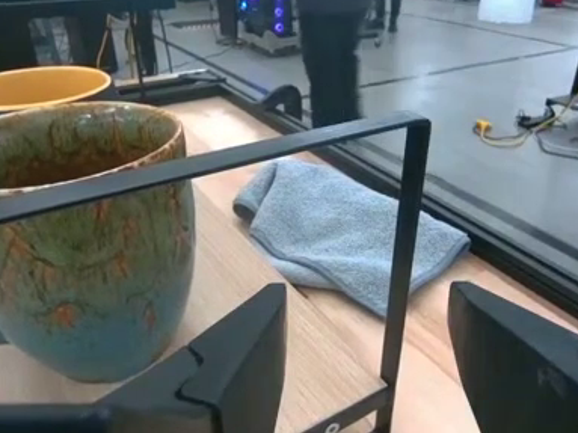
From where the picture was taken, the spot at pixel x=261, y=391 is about 3.1 inches away.
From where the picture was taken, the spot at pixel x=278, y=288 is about 4.0 inches away.
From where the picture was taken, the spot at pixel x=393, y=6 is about 191.9 inches away.
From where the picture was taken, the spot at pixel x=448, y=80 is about 159.4 inches away.
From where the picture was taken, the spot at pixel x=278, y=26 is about 178.2 inches away.
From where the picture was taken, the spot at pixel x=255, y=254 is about 12.7 inches away.
